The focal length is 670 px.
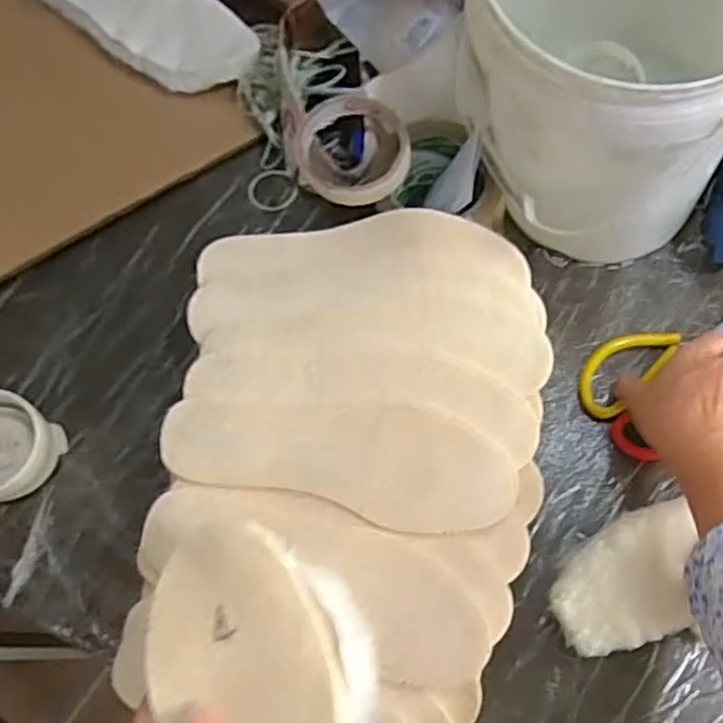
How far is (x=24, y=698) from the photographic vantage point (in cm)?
120.9

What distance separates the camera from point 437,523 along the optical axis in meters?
0.454

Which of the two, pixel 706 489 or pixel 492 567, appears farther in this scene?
pixel 492 567

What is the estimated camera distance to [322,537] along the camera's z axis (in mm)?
464

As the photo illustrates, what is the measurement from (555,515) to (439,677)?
0.158m

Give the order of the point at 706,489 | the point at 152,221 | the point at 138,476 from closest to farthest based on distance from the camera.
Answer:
the point at 706,489
the point at 138,476
the point at 152,221

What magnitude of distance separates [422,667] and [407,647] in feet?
0.054

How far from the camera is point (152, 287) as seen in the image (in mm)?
642

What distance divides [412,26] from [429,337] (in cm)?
29.6

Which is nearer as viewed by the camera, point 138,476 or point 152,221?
point 138,476

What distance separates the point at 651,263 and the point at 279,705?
1.525ft

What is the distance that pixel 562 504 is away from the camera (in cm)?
50.1

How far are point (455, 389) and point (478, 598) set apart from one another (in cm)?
14.8

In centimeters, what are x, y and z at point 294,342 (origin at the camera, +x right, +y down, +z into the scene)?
(-4.3, -0.8, 52.9)

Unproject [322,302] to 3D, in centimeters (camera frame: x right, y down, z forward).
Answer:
(-2.3, -3.8, 54.0)

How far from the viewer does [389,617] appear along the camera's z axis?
1.428 feet

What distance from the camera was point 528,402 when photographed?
0.476 metres

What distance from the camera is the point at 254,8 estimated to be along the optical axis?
0.739m

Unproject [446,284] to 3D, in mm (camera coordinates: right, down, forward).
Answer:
(67, -52, 517)

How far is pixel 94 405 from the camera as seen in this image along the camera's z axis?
0.601 m

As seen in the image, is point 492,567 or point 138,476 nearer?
point 492,567

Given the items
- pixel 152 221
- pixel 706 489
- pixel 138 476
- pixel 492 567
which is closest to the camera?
pixel 706 489

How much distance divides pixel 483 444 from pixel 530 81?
22.6cm
